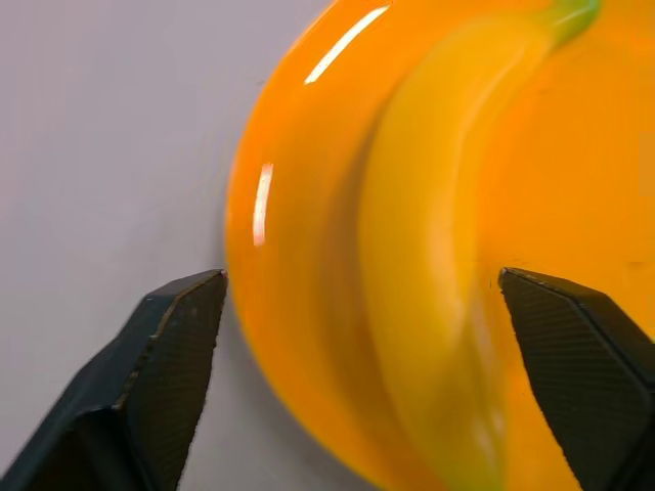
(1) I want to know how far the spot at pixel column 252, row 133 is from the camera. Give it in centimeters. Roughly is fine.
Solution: 15
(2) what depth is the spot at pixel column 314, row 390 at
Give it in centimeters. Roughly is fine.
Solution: 12
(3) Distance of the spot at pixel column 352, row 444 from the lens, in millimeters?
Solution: 112
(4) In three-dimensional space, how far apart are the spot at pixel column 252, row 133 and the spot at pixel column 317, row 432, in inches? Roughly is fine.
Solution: 4
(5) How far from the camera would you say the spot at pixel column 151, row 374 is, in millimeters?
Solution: 63
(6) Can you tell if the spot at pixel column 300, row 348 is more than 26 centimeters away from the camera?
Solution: no
